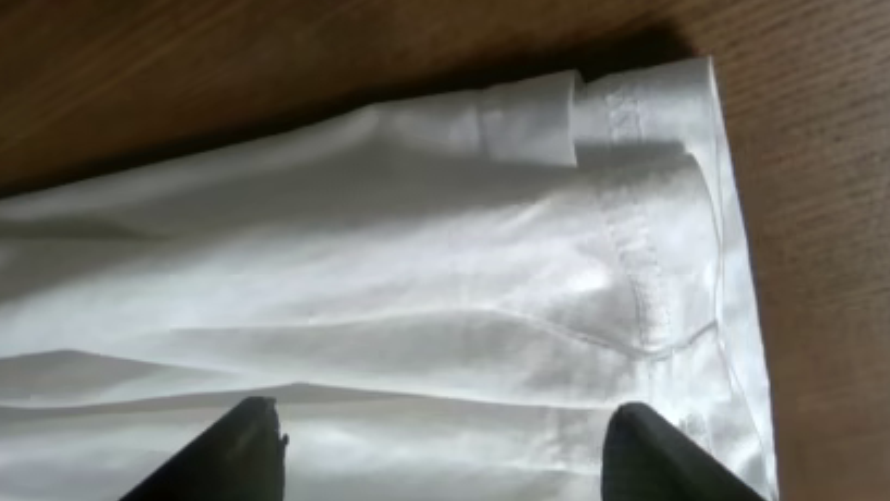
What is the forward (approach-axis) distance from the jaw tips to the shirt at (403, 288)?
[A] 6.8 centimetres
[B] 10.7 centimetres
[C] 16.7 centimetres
[A] 6.8 centimetres
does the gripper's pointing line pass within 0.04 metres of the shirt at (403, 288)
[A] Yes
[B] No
[A] Yes
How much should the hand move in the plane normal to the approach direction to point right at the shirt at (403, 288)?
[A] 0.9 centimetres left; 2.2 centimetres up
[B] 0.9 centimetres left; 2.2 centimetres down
[B] 0.9 centimetres left; 2.2 centimetres down
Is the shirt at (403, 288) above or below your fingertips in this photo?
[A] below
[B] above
[B] above
